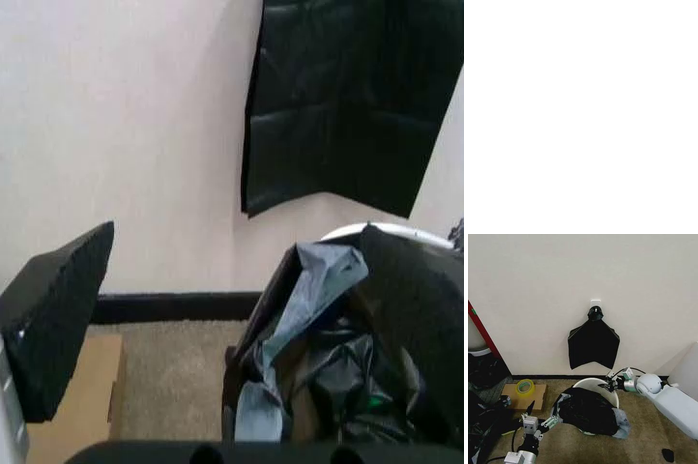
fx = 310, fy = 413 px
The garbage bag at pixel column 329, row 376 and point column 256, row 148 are 27.9 cm apart.
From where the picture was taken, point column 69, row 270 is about 8.8 cm away.
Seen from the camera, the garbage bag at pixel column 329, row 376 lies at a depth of 21.4 cm.
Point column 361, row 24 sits 42.0 cm from the camera.
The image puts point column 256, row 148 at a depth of 44.0 cm.
